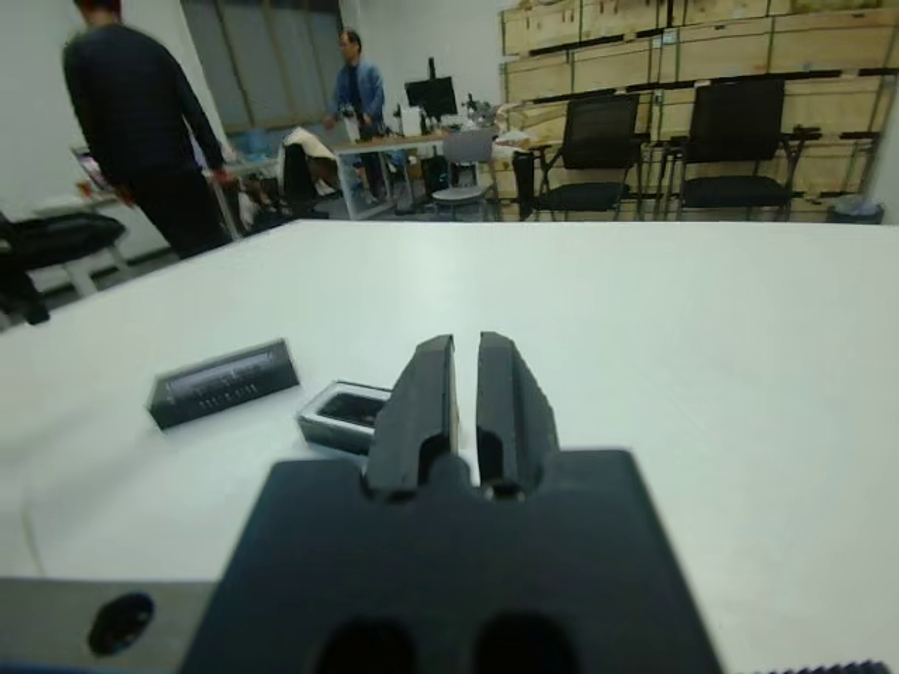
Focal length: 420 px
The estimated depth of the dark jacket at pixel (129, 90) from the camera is 5 feet.
